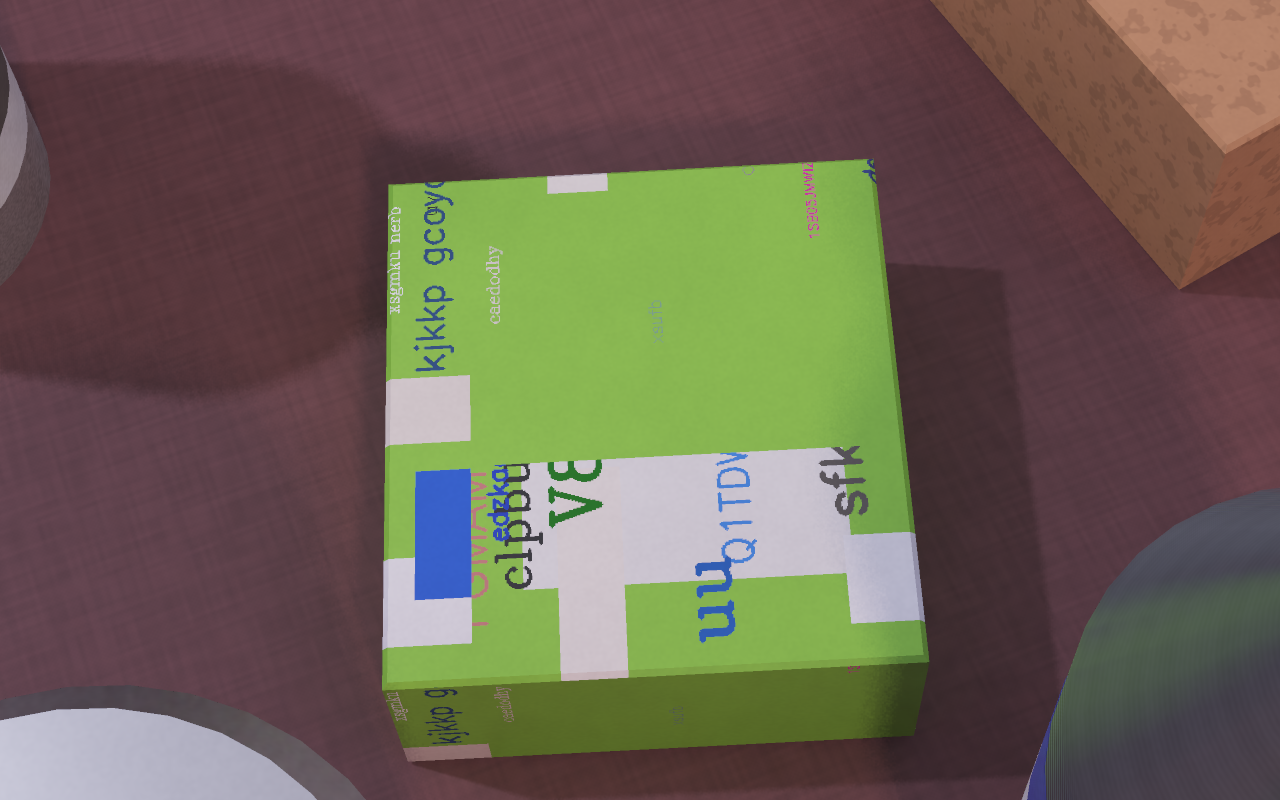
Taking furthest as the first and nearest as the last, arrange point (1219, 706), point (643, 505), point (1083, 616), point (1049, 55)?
point (1049, 55) > point (1083, 616) > point (643, 505) > point (1219, 706)

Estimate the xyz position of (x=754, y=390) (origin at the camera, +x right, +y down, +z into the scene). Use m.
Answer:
(0.017, -0.001, 0.332)

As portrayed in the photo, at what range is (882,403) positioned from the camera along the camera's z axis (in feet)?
1.082

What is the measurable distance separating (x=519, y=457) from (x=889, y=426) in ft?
0.177

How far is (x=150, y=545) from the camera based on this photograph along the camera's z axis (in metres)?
0.357

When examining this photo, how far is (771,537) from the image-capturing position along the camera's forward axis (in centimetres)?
32.0

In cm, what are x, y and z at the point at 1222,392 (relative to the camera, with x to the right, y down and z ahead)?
(9.4, -0.1, 36.4)

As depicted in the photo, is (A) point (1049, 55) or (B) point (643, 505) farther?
(A) point (1049, 55)

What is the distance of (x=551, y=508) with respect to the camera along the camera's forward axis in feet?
1.061

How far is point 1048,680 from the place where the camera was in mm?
341

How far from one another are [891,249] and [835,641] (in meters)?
0.090

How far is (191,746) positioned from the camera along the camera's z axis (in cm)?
22.4

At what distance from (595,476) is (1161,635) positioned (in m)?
0.121

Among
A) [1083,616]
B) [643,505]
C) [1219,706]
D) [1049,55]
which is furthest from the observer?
[1049,55]

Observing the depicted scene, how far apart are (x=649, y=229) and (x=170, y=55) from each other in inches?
4.28

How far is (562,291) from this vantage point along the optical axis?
341mm

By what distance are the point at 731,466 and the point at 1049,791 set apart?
0.098 meters

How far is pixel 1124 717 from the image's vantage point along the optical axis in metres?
0.220

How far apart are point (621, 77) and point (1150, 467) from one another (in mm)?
115

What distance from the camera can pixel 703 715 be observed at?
326 mm

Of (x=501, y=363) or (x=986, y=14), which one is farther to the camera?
(x=986, y=14)

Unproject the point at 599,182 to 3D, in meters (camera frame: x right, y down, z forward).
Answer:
(-0.006, -0.034, 0.350)
